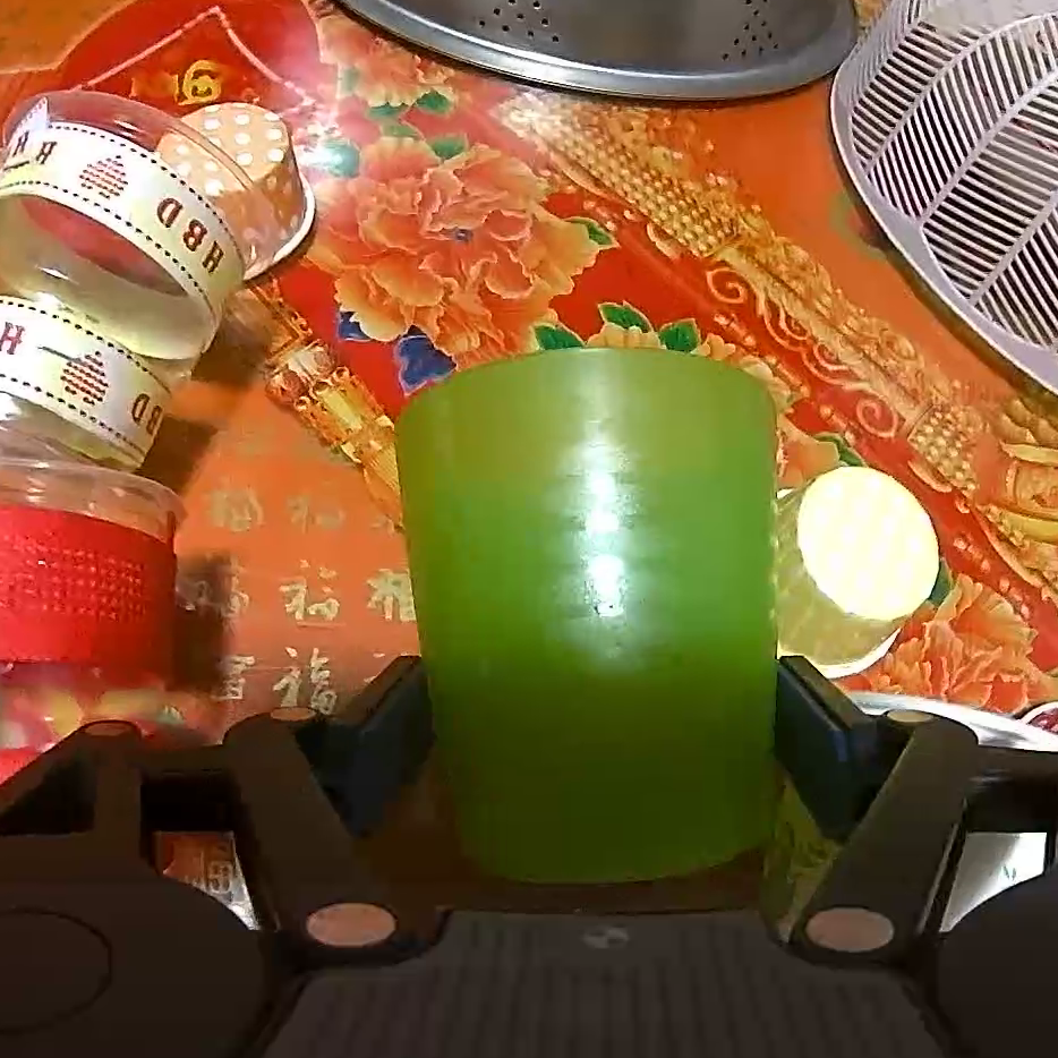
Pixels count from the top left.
In the real world, how long is the green plastic cup at <588, 500>? [millimeters] No need to be exact. Answer in JSON.

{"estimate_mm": 83}

Jaw opening for the green plastic cup at <588, 500>? [millimeters] No need to be exact. Answer in JSON.

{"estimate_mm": 59}

